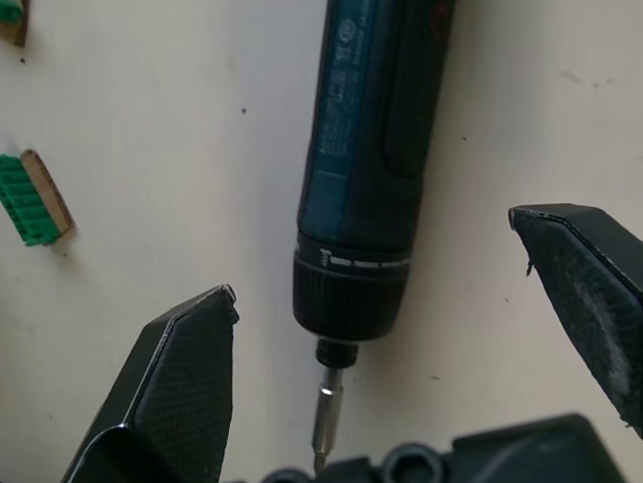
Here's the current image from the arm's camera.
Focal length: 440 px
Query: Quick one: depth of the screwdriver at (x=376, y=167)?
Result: Depth: 12.4 cm.
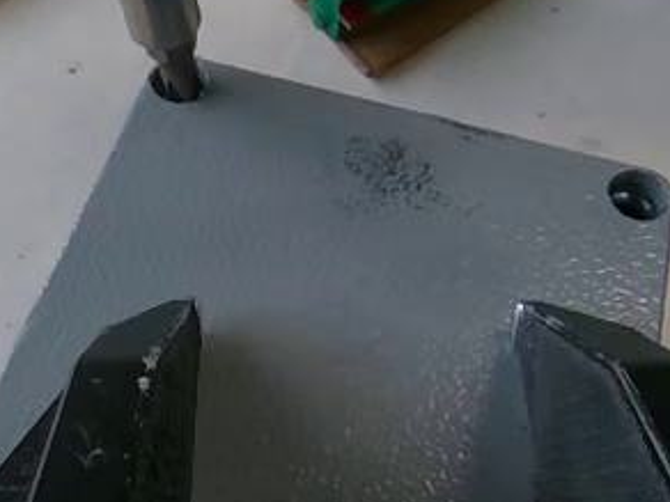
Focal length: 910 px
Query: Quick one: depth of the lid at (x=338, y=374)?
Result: Depth: 10.2 cm.
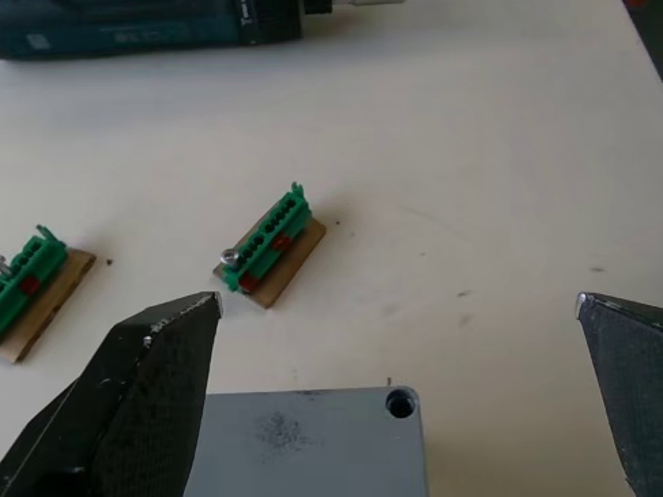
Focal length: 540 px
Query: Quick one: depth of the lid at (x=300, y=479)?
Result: Depth: 12.5 cm.
